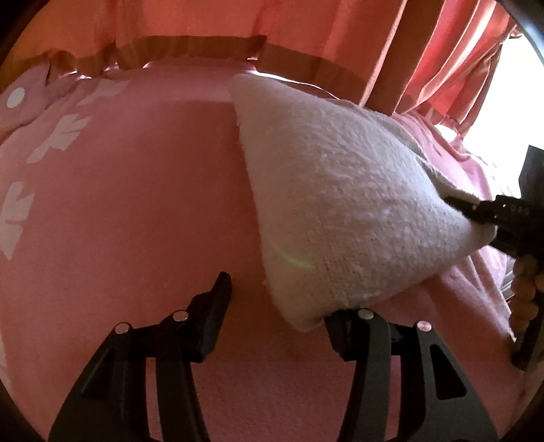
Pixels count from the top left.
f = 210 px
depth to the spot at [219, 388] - 8.8 cm
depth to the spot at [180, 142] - 18.2 cm
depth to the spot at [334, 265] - 8.3 cm
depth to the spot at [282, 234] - 10.2 cm
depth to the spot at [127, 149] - 16.2 cm
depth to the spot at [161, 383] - 4.2 cm
